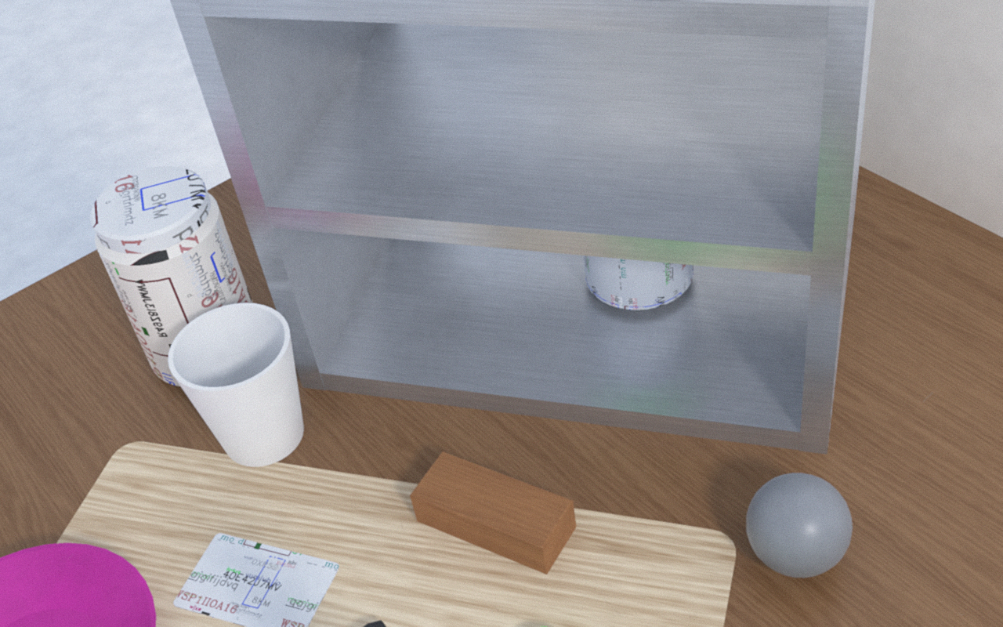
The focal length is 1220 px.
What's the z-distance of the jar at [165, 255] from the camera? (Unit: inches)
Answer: 30.2
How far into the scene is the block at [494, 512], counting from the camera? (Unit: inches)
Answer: 27.8
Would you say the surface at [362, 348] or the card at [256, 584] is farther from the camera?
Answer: surface at [362, 348]
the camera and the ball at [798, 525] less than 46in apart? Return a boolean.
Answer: true
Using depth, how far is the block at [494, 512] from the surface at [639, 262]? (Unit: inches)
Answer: 7.6
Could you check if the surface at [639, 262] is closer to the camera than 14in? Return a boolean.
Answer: false
